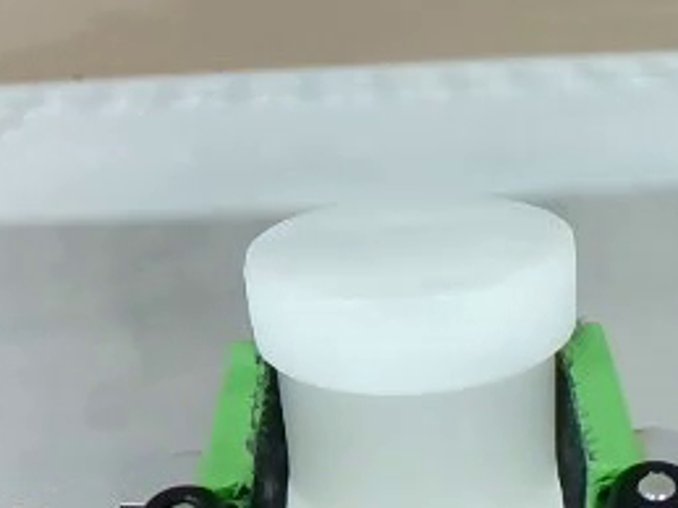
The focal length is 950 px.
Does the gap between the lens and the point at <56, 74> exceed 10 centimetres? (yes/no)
yes
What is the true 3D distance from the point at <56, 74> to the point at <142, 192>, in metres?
about 0.078 metres
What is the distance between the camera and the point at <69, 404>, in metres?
about 0.203 metres
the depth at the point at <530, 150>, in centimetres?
about 10.2 centimetres
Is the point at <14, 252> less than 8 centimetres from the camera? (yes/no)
no
